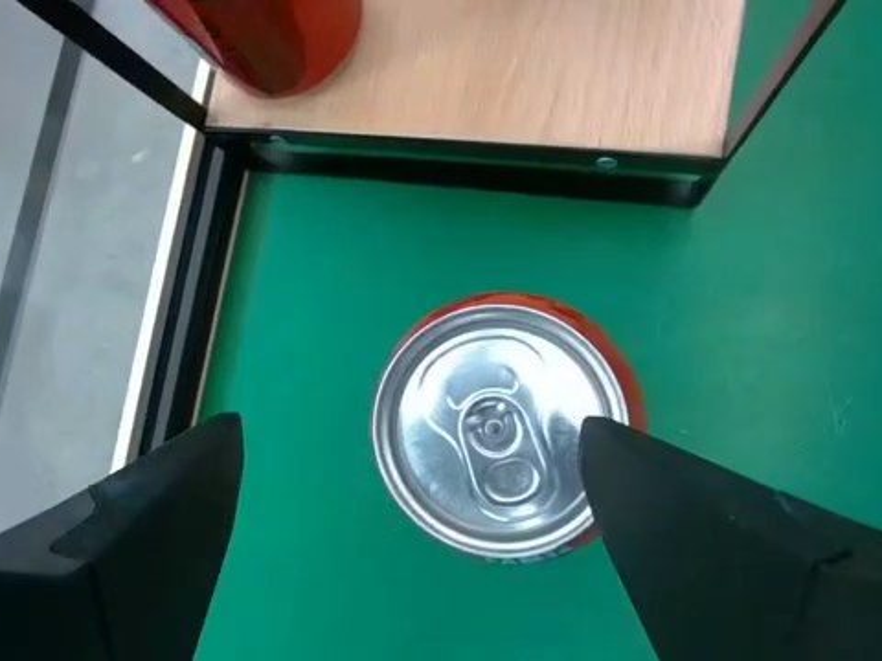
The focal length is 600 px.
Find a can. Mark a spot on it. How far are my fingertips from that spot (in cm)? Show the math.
Where the fingertips would meet: at (413, 439), depth ≈ 11.0 cm
Can: at (506, 369), depth ≈ 12.5 cm
Forward = object depth − fingertip depth = 12.5 − 11.0 = 1.5 cm
Right of the fingertips ≈ 2.1 cm
Down from the fingertips ≈ -1.2 cm
Distance = √(forward² + right² + down²) = √(1.5² + 2.1² + (-1.2)²) = 2.8 cm
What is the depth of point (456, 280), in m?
0.256
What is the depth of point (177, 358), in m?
0.277
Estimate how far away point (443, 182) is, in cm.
26.3
